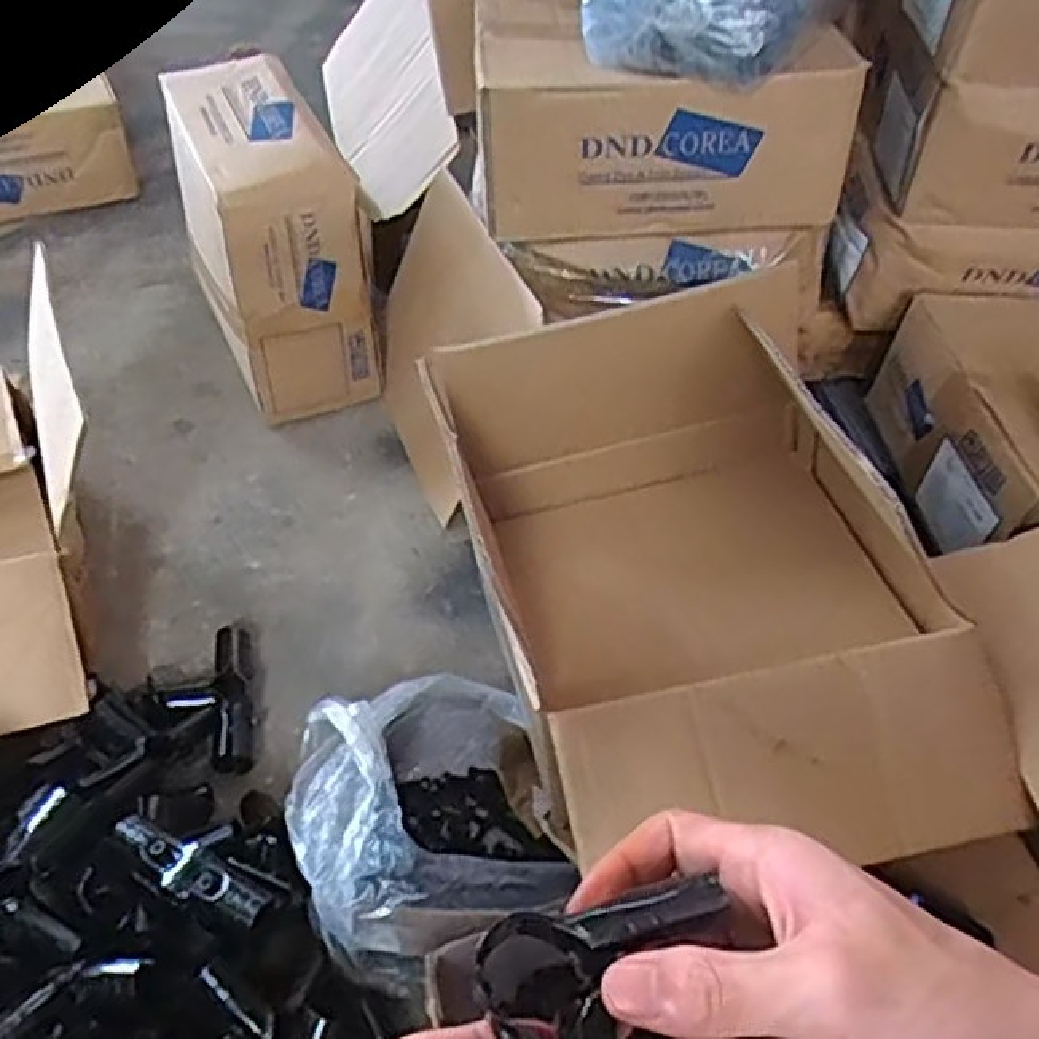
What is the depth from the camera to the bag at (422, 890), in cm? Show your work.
Edge pixels: (322, 700), (420, 997)
Physical size across the line of sight: about 23.2 cm
Apparent size = sqrt((420 - 322)^2 + (997 - 700)^2) = 313 px
Focal length: about 960 px
Depth = focal length * physical size / apparent size = 960 * 23.2 / 313 = 71.2 cm
